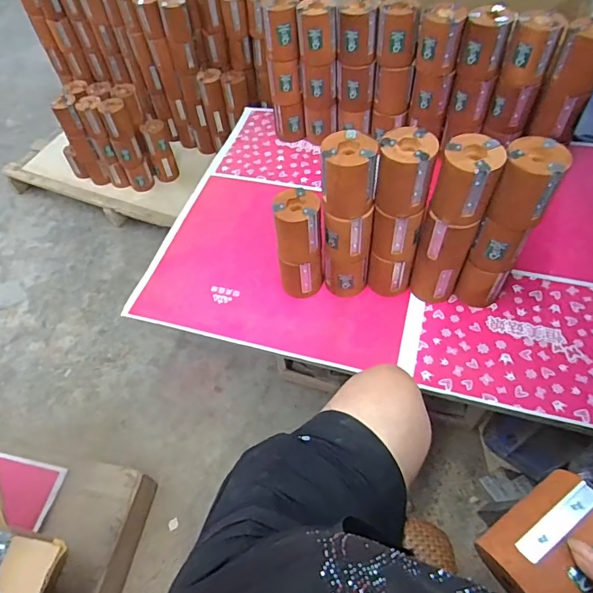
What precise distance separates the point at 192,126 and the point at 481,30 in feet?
3.40

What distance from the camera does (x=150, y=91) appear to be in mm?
1535

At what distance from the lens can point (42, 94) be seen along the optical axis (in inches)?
80.33

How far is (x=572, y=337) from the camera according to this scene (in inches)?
30.22

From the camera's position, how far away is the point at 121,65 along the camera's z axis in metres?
1.52

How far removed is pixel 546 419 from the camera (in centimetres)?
69.9

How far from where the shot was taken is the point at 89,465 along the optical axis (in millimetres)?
1020

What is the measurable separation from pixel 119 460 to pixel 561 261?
1105 mm

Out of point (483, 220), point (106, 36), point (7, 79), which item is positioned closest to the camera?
point (483, 220)

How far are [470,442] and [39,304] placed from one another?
4.287 ft

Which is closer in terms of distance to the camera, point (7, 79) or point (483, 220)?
point (483, 220)

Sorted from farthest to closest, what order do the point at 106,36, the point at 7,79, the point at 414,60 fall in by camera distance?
the point at 7,79 > the point at 106,36 > the point at 414,60

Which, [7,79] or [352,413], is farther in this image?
[7,79]

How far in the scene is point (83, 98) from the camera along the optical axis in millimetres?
1364

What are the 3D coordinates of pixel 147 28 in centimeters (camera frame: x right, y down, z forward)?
(-44.7, -80.3, 134.3)

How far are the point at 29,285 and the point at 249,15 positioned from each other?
106.7 cm

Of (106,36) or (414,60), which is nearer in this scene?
(414,60)

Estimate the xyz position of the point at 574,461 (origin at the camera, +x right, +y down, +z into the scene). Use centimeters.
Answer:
(42.6, 25.3, 69.7)

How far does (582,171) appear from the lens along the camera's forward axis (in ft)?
3.21

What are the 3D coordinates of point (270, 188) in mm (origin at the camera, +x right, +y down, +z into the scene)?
(-59, -246, 1030)

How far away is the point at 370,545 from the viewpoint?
0.26m

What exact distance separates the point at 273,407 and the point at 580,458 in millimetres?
692

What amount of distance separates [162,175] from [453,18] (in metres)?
1.04
